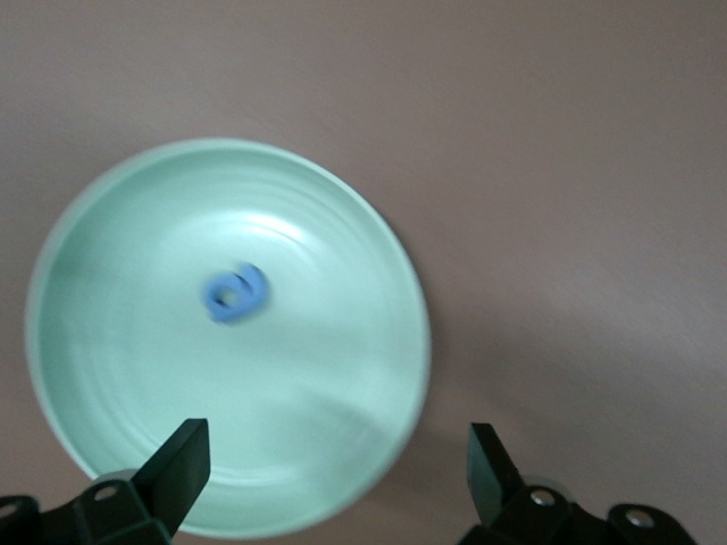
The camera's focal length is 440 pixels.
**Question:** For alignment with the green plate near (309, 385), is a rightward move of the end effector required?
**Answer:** No

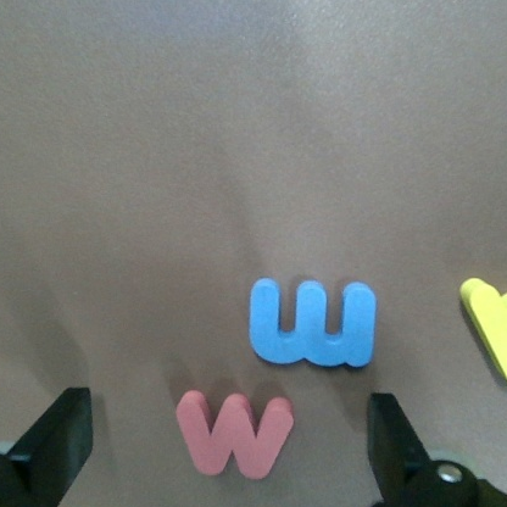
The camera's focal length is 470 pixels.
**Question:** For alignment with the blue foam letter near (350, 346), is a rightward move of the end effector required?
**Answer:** Yes

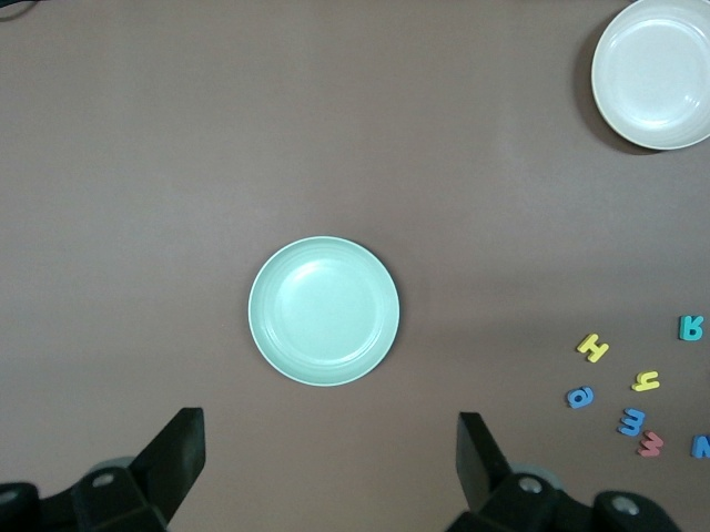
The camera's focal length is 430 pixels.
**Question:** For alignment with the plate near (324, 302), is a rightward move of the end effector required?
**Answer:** No

